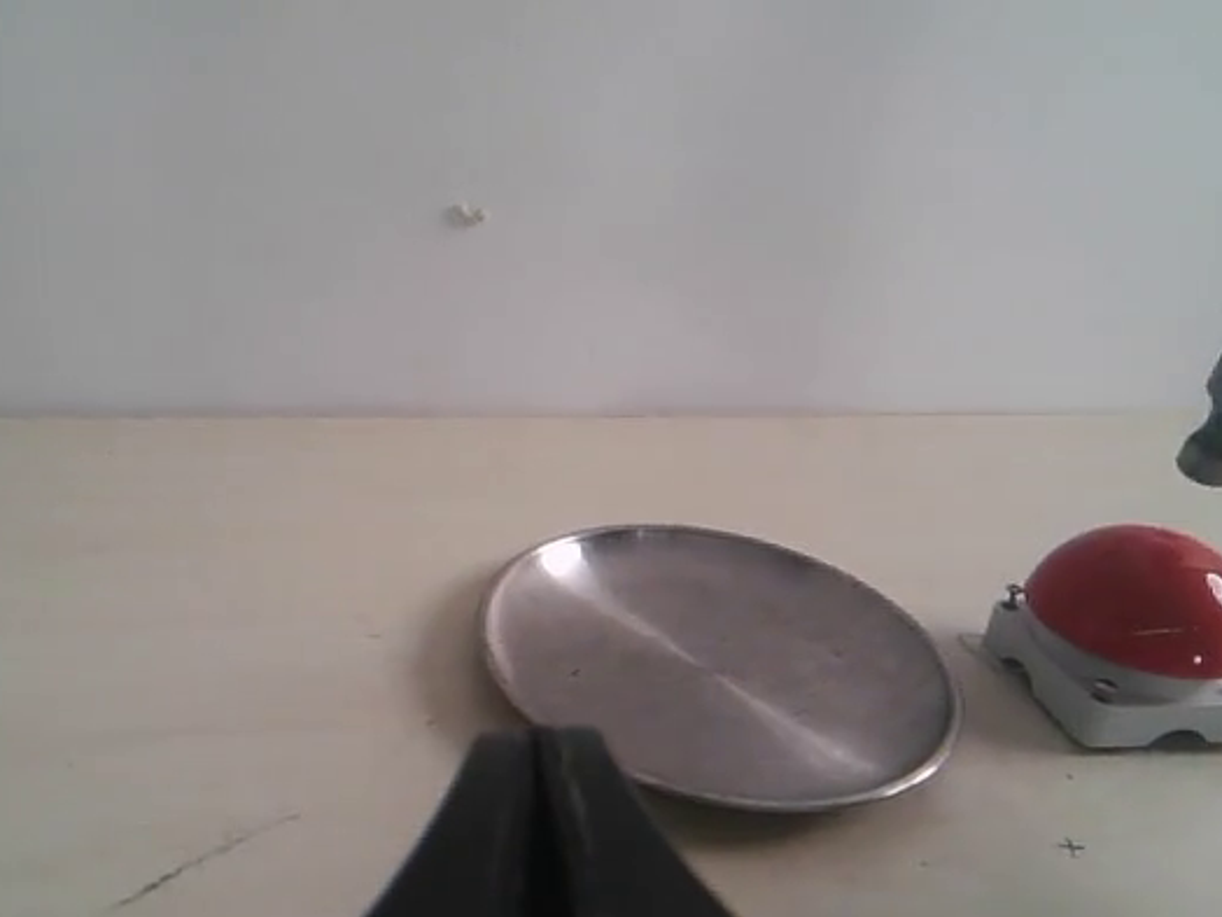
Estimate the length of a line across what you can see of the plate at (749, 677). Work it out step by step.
Real size ≈ 19.7 cm
Edges: (483, 608), (958, 727)
Size in the image = √((958 - 483)² + (727 - 608)²) = 490 px
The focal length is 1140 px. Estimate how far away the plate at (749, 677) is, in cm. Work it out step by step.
Distance from the camera = focal length × real size / size in the image = 1140 × 19.7 / 490 = 45.8 cm
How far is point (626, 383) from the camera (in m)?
0.738
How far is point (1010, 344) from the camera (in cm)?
78.6
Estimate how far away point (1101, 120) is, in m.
0.713
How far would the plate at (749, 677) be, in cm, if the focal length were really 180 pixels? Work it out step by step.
Distance from the camera = focal length × real size / size in the image = 180 × 19.7 / 490 = 7.2 cm
